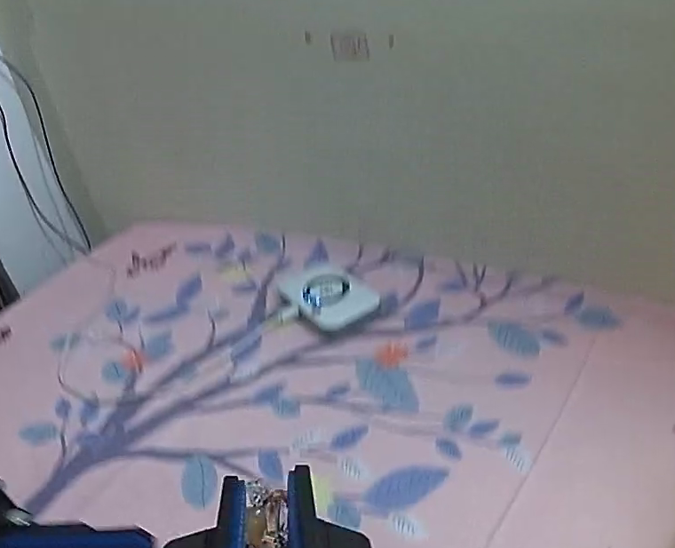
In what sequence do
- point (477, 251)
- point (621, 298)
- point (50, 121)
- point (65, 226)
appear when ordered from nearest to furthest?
point (621, 298), point (477, 251), point (50, 121), point (65, 226)

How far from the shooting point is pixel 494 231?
46.0 cm

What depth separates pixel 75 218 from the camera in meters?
0.810

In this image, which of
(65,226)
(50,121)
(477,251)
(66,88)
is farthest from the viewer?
(65,226)

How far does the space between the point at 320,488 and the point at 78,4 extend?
0.583 m

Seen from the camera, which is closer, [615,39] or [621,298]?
[615,39]

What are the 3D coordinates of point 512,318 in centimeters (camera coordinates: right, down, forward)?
(14.4, 3.3, 43.3)

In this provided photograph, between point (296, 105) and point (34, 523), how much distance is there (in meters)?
0.421

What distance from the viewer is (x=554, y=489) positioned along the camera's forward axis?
28.8 centimetres

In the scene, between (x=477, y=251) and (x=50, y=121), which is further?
(x=50, y=121)

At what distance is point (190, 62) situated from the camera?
51.8 cm

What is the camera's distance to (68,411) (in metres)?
0.414

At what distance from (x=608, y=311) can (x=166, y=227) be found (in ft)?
1.771

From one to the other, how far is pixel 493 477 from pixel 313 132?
340mm

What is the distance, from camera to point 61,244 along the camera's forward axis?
80.2 cm

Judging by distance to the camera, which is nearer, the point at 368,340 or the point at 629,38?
the point at 629,38

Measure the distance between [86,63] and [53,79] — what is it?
0.091 m

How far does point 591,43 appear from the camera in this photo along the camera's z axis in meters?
0.325

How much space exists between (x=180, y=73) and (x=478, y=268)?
357mm

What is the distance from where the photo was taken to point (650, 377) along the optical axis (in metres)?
0.349

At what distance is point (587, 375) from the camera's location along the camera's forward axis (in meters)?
0.363

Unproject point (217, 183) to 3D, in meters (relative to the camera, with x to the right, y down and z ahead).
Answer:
(-0.135, -0.106, 0.610)

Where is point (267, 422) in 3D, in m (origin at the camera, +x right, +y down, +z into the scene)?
(-0.049, 0.105, 0.373)
